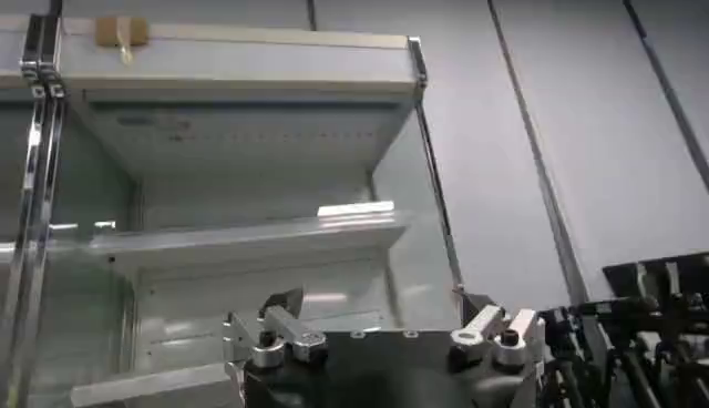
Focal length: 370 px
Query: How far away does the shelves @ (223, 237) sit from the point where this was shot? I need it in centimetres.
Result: About 104 centimetres
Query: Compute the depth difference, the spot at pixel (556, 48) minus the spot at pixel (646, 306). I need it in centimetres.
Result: About 109 centimetres
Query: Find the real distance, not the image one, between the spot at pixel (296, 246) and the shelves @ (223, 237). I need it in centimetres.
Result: About 24 centimetres
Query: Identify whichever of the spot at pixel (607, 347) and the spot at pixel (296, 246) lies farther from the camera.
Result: The spot at pixel (607, 347)
